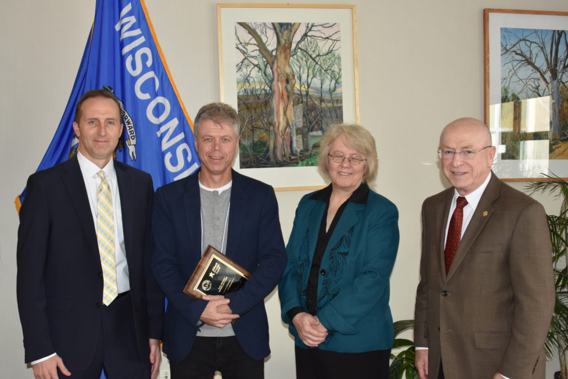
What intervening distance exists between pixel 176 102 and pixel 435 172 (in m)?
2.01

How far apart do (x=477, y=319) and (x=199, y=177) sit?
137 centimetres

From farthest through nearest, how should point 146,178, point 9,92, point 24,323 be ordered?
point 9,92 > point 146,178 > point 24,323

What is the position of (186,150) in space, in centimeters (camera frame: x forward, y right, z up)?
(310, -64, 26)

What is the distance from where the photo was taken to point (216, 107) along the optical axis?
2.20 m

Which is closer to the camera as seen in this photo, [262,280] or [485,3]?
[262,280]

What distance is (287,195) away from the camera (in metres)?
3.47

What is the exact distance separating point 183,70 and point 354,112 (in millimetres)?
1266

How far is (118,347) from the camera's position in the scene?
207cm

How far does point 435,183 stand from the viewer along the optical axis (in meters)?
3.66

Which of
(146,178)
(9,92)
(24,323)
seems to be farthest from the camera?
(9,92)

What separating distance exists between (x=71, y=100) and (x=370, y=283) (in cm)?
213

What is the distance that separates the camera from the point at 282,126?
3395 mm

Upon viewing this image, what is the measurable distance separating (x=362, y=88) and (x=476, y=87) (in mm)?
928

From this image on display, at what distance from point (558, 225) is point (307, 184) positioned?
1.71 m

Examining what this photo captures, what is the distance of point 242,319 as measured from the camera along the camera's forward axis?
2.13 meters

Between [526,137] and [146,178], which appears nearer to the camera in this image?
[146,178]

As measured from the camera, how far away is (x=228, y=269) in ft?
6.72

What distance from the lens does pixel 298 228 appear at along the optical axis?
238 cm

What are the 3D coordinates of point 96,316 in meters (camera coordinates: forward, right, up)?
(2.01, -0.80, -0.54)

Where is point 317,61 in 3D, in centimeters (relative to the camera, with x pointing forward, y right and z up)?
(343, 24, 93)

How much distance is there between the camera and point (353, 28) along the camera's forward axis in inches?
136

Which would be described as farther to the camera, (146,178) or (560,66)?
(560,66)
